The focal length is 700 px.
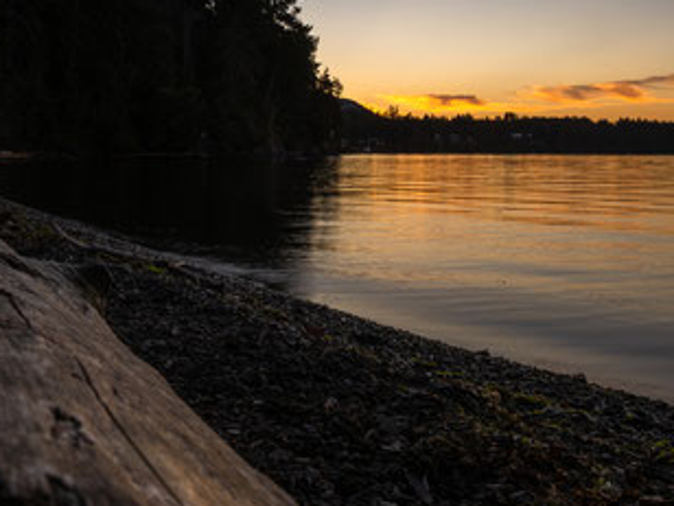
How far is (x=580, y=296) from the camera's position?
13.7 m

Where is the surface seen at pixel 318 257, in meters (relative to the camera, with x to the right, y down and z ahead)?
(-0.50, 0.11, 17.72)

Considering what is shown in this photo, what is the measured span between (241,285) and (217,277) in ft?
1.66

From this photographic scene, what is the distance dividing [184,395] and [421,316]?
767 centimetres

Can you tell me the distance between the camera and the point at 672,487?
474 cm

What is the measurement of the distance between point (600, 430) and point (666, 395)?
9.42 feet

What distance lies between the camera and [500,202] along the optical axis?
3545 centimetres

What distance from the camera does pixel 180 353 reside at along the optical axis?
19.6 feet

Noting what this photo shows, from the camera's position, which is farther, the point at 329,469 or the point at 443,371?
the point at 443,371

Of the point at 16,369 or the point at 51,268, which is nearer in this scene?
the point at 16,369

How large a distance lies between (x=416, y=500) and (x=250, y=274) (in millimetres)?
11594

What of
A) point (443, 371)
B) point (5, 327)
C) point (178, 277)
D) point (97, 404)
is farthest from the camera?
point (178, 277)

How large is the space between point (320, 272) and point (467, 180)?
43.9 meters

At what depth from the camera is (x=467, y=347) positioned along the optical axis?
33.6 feet

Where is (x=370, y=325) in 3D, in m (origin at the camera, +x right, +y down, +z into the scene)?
(0.47, 1.03, 9.95)

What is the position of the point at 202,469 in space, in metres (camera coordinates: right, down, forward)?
(-0.36, 0.58, 1.86)

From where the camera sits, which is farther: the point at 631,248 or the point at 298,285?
the point at 631,248

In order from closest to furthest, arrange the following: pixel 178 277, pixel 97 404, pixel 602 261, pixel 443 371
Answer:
pixel 97 404
pixel 443 371
pixel 178 277
pixel 602 261

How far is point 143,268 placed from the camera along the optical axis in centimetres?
1023

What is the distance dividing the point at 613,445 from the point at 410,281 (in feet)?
32.2

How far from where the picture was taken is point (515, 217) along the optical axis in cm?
2772

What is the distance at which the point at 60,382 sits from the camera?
78.6 inches

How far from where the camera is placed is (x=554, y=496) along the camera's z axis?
394 cm
